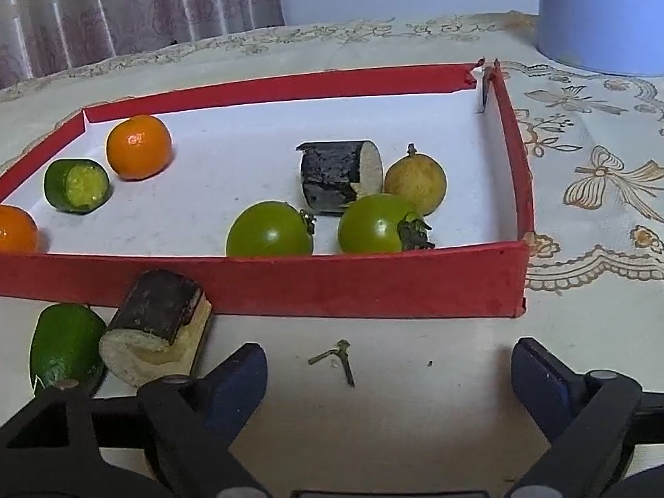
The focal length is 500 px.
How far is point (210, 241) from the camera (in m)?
0.236
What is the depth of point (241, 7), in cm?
125.7
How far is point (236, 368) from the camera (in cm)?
11.3
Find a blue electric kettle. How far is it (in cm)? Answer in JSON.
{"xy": [620, 7], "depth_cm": 37.3}
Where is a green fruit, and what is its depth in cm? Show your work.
Position in the image: (378, 222)
Opposite edges: (339, 225), (423, 221)
Size in pixels = sqrt((423 - 339)^2 + (225 - 221)^2) = 84 px
Real size: about 3.3 cm
Depth = focal length * real size / size in pixels = 500 * 3.3 / 84 = 19.6 cm
